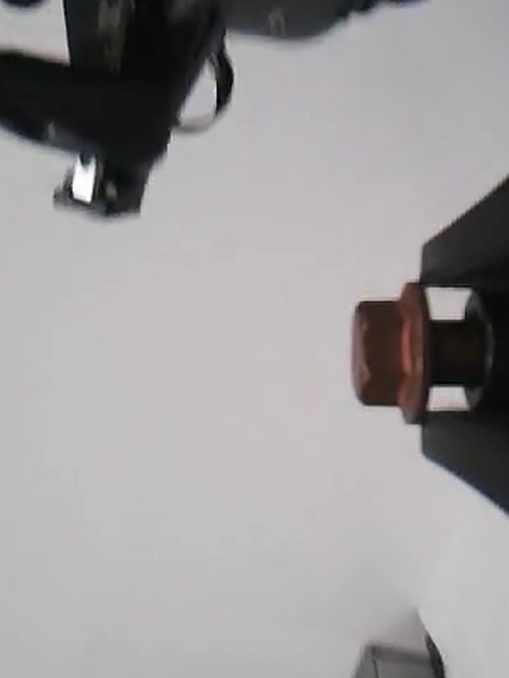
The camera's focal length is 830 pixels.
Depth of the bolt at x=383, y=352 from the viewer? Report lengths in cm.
About 10.9 centimeters

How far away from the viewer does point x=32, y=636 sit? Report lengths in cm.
About 65.9 centimeters

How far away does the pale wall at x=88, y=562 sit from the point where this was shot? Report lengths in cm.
About 64.1 centimeters

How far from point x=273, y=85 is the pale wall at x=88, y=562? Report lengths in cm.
About 37.7 centimeters

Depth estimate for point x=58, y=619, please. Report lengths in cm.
About 65.5 centimeters

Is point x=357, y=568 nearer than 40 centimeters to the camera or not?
Nope

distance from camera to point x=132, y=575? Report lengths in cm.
About 64.4 centimeters

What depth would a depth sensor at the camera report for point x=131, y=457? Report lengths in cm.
About 61.9 centimeters

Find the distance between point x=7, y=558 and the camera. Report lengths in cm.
About 64.1 centimeters

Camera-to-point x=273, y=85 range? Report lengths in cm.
About 55.2 centimeters

